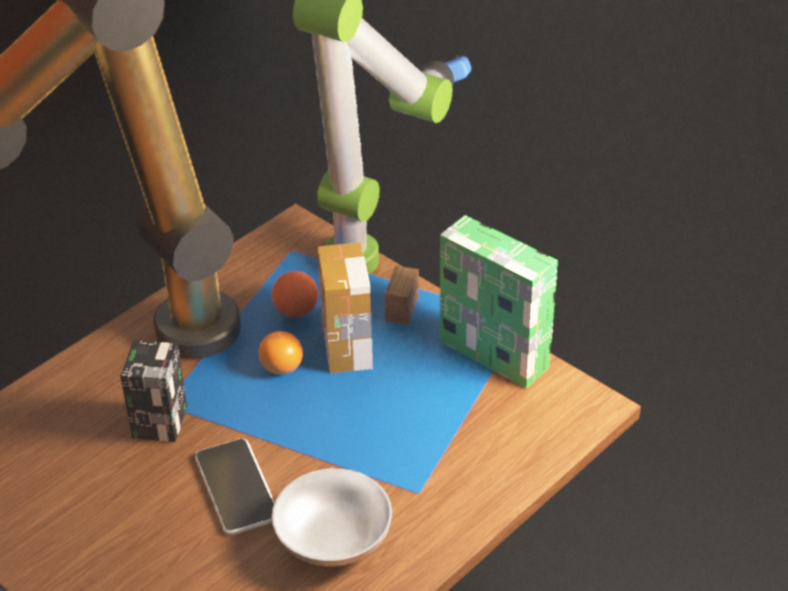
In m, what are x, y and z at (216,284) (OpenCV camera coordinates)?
(-0.265, -0.017, 2.201)

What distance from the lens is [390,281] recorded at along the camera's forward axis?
2.265 meters

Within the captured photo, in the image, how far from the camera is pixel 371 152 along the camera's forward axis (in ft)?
12.084

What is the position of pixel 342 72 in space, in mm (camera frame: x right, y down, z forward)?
(-74, -318, 2100)

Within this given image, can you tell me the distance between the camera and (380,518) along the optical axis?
6.430 ft

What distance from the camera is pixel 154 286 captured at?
3310 millimetres

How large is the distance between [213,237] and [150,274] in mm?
1268

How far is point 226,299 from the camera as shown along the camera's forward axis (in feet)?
7.459

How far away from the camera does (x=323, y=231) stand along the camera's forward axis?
2.454 metres

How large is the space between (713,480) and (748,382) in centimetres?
29.0

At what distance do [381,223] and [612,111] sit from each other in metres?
0.743

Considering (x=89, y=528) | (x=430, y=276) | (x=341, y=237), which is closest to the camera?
(x=89, y=528)

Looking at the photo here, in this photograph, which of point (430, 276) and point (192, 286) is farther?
point (430, 276)

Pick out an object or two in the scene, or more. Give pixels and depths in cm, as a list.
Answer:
- block (401, 295): 223.9 cm
- box (496, 300): 210.3 cm

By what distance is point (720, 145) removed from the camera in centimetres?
368.2

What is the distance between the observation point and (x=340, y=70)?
2.096 metres

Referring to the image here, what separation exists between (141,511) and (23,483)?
0.179 metres
